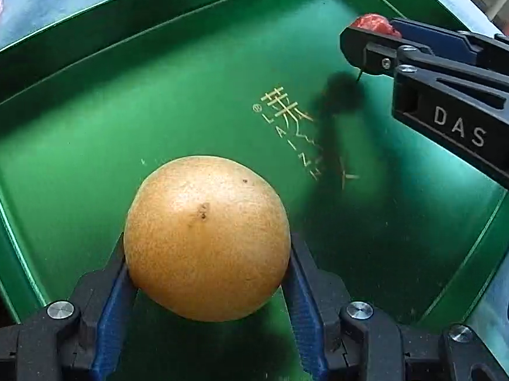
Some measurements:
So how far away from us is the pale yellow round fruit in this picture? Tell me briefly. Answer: I'd say 89 mm.
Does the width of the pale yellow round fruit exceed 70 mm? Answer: no
